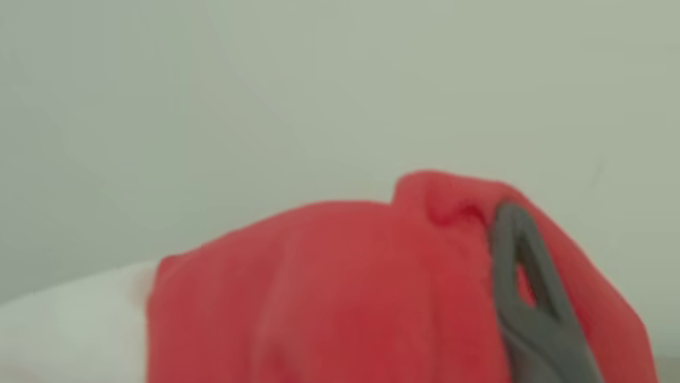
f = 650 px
What's the camera depth reading for the spot at pixel 522,165? Use centimetres.
=> 55.5 cm
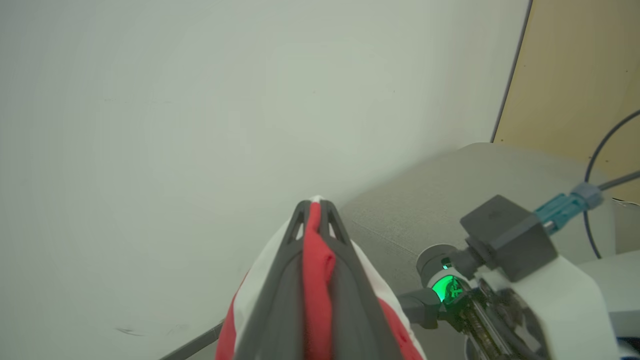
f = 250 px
What's the camera depth reading for the beige panel at 575,75? Use centimetres.
=> 118.1 cm
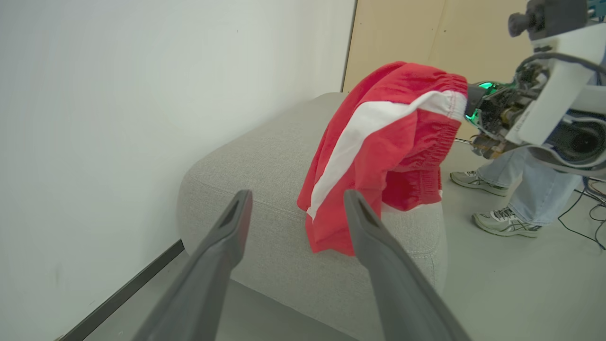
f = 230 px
What's the camera depth reading for the pale wood panel at 402,33? Use centimetres.
=> 140.7 cm
